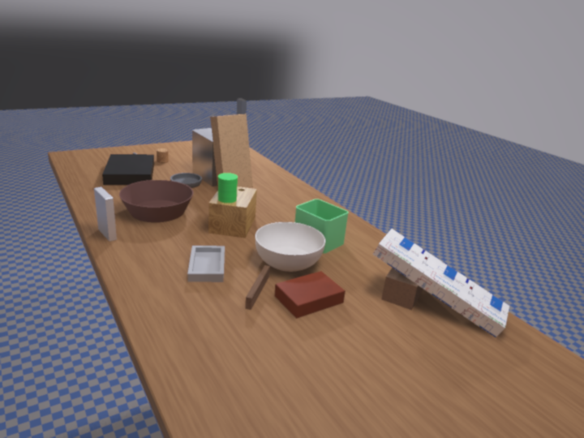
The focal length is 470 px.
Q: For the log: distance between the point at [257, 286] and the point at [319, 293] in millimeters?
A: 93
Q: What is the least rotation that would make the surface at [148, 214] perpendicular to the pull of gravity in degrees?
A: 65
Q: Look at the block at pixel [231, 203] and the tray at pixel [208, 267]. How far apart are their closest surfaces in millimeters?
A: 68
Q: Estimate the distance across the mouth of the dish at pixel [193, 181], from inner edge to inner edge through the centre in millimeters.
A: 66
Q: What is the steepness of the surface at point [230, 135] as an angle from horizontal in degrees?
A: 75
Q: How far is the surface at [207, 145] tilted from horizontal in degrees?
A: 90
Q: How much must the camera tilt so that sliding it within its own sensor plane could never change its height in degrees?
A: 65
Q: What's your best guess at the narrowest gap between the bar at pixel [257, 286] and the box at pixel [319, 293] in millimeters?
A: 23
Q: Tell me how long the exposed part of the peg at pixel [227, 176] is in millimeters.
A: 46
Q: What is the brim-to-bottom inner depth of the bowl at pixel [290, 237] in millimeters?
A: 41
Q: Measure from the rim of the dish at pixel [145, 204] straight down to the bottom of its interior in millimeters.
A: 39
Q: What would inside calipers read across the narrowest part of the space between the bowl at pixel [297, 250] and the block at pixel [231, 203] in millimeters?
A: 50
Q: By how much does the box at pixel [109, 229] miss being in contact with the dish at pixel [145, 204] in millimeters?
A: 45
